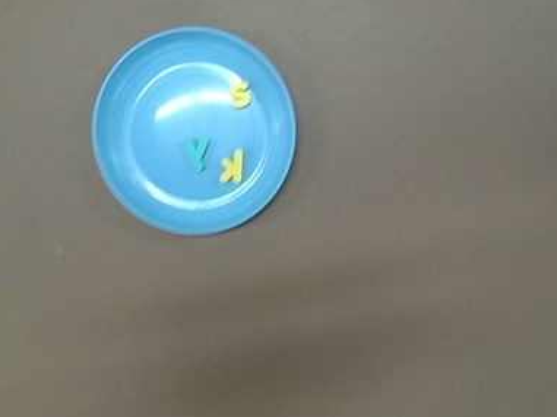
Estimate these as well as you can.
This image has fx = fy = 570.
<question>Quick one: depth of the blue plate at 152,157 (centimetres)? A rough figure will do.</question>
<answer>Somewhere near 57 centimetres.</answer>
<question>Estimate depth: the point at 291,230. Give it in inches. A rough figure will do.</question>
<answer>It's 23 inches away.</answer>
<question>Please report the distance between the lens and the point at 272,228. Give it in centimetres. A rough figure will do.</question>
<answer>That's 59 centimetres.</answer>
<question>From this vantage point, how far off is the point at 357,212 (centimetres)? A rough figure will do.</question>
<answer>About 59 centimetres from the camera.</answer>
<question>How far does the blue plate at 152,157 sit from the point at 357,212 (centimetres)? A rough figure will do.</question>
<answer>Around 22 centimetres, point to point.</answer>
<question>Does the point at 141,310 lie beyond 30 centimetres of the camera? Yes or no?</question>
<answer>Yes.</answer>
